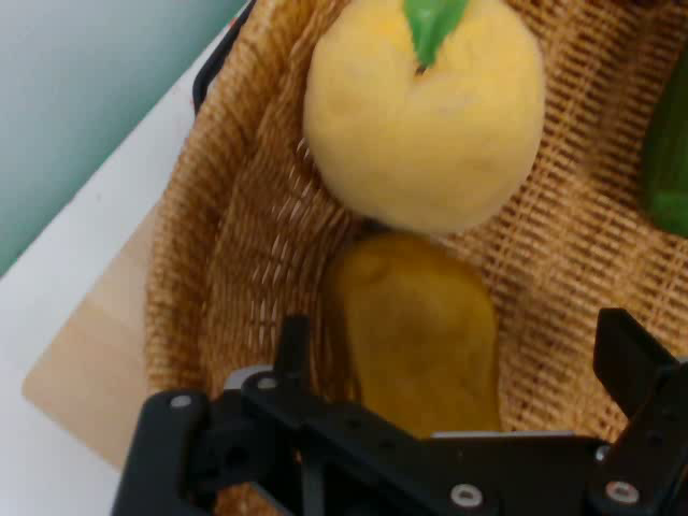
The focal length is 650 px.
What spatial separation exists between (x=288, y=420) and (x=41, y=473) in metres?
0.180

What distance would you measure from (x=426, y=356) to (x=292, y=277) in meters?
0.065

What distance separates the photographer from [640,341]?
162 millimetres

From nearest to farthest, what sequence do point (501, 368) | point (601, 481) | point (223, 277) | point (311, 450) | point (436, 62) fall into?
point (601, 481) < point (311, 450) < point (436, 62) < point (223, 277) < point (501, 368)

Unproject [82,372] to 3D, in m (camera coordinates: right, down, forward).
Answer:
(-0.102, 0.045, 0.254)

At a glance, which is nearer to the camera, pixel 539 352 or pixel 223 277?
pixel 223 277

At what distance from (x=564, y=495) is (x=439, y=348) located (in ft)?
0.305

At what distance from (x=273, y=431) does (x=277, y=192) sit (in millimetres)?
115

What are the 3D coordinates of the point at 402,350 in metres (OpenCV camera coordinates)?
(0.017, 0.028, 0.196)

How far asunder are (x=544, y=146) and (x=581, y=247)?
0.140 feet

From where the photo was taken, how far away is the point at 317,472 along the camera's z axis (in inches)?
4.67

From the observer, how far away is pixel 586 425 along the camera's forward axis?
236 millimetres

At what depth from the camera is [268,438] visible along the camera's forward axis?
0.434 ft

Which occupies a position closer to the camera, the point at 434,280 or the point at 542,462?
the point at 542,462

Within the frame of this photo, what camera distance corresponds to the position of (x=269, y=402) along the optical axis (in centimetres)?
12.9

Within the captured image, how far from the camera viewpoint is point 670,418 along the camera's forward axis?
116 millimetres

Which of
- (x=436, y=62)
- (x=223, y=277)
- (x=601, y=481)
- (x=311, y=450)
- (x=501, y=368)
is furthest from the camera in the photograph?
(x=501, y=368)

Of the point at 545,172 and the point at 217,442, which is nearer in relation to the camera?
the point at 217,442

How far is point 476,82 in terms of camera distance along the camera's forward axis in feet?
0.611

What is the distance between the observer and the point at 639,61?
0.854ft

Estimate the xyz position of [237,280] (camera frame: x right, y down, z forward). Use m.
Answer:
(-0.037, 0.008, 0.221)

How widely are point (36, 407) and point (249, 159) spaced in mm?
136

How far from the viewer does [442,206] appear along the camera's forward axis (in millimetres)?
199
